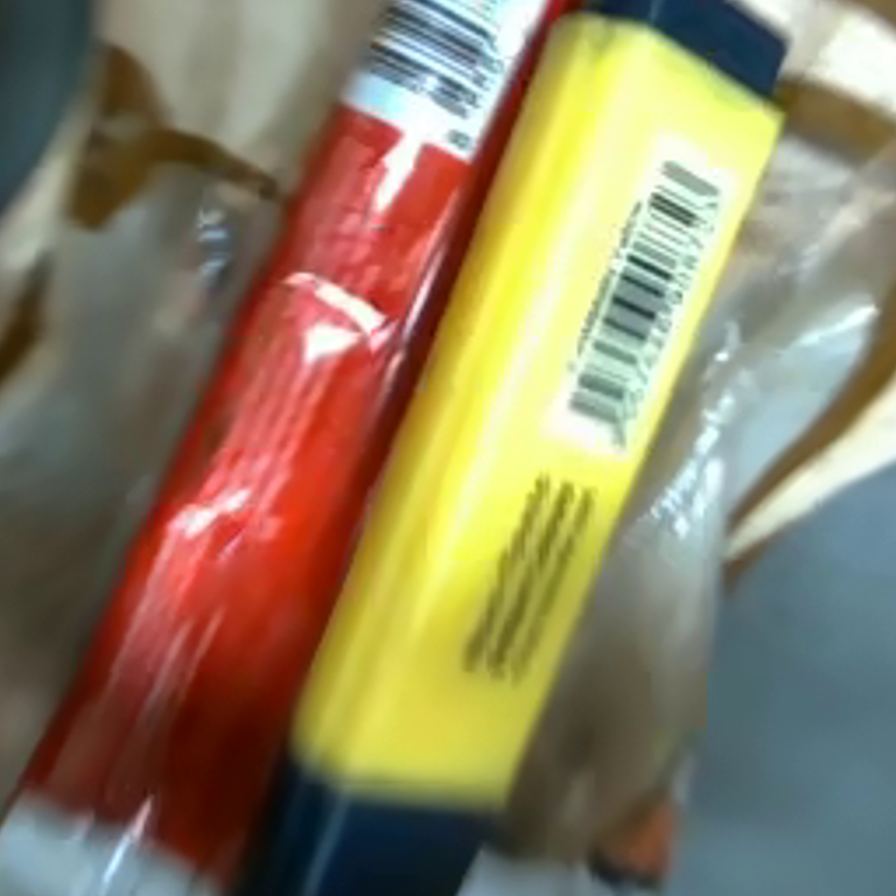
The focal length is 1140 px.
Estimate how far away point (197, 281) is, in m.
0.134
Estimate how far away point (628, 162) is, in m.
0.104
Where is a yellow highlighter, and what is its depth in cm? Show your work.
Pixel: (645, 131)
Endpoints: (381, 475), (595, 563)
Apparent size = sqrt((595 - 381)^2 + (563 - 475)^2) = 231 px
Real size ≈ 2.3 cm
Distance from the camera = focal length * real size / apparent size = 1140 * 2.3 / 231 = 11.4 cm
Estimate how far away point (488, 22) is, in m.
0.110
